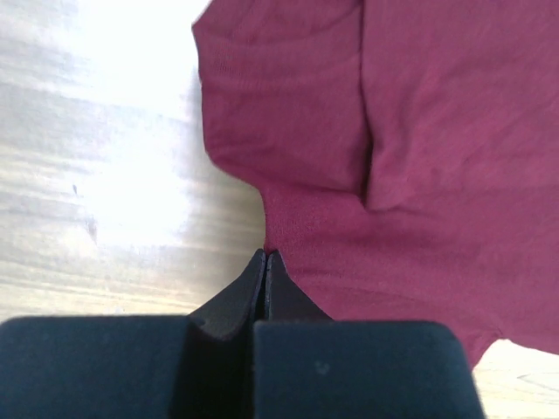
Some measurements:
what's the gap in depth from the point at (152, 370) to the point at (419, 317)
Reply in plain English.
How much farther the point at (419, 317) is than the point at (152, 370) from the camera: 21.6 cm.
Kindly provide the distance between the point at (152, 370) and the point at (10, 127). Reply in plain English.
The Euclidean distance from the point at (152, 370) to the point at (10, 127) measures 19.8 cm.
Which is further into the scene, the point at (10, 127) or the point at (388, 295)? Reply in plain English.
Between the point at (10, 127) and the point at (388, 295), the one lying at greater depth is the point at (388, 295).
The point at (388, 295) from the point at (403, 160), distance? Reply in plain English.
Taking depth into account, the point at (388, 295) and the point at (403, 160) are 9.6 cm apart.
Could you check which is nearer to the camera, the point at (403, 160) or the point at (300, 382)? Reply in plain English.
Comparing how far the point at (403, 160) and the point at (300, 382) are from the camera, the nearer is the point at (300, 382).
